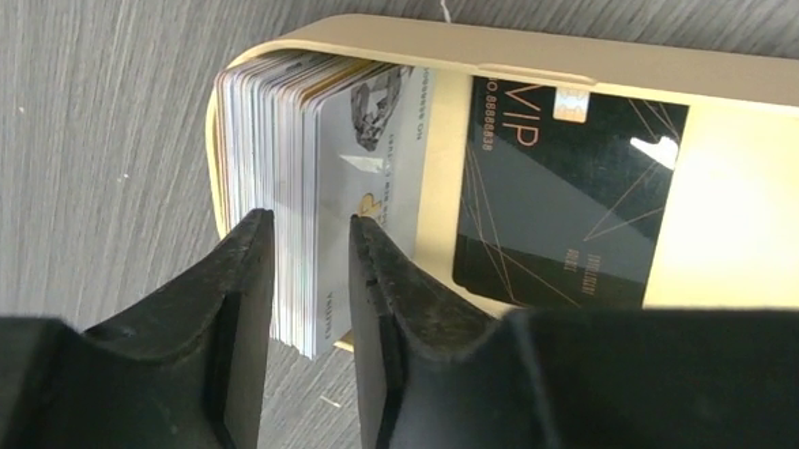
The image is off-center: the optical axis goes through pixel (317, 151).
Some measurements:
<question>Tell me the x, y, z offset in metres from the gripper's fingertips to the black card, along camera axes x right, y down, z forward.</question>
<answer>(0.075, -0.012, 0.020)</answer>
